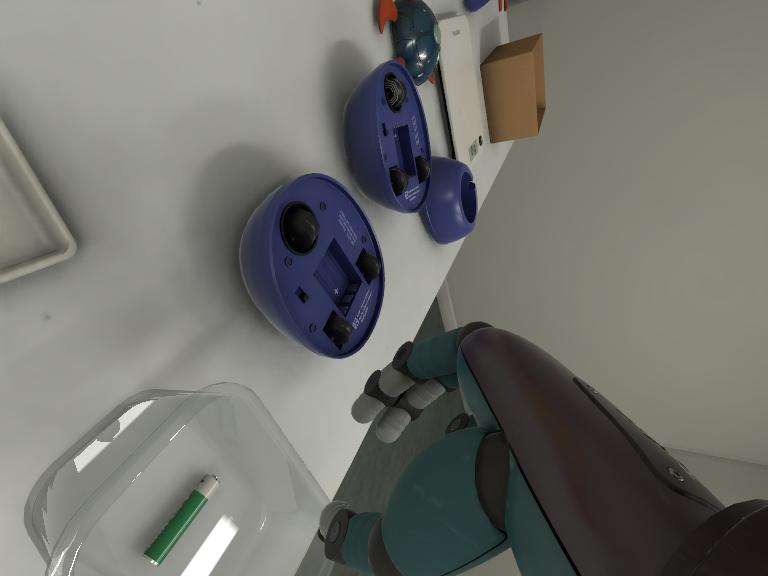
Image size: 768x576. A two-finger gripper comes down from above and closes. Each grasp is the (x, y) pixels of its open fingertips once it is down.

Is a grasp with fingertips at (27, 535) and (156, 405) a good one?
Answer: No

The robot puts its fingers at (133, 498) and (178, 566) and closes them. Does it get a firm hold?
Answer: Yes

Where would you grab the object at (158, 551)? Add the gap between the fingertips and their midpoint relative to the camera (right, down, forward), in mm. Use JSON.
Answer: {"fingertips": [[148, 494], [196, 529]], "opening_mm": 42, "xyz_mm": [-114, 122, 197]}

